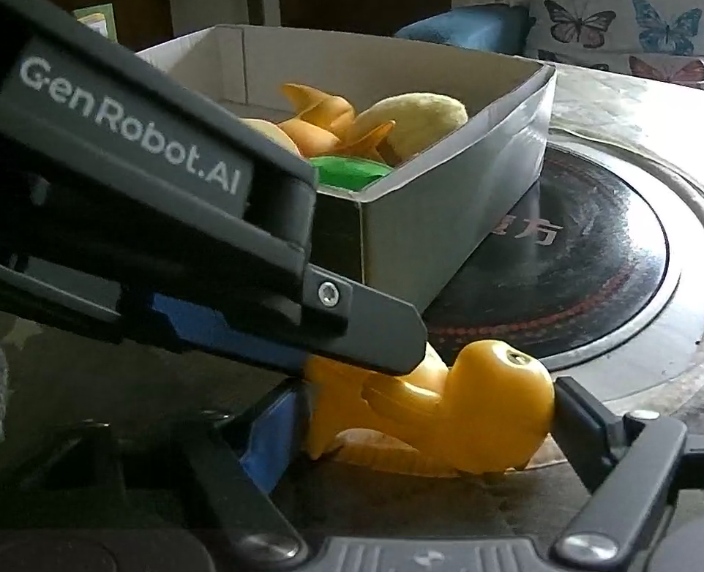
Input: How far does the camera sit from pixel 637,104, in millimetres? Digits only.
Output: 402
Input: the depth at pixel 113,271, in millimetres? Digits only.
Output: 86
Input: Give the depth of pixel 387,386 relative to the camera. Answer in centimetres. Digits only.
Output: 13.1
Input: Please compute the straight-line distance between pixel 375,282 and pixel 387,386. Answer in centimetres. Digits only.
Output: 5.0
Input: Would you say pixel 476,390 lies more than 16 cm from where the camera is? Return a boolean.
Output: False
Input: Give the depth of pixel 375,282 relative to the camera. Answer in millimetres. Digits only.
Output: 174
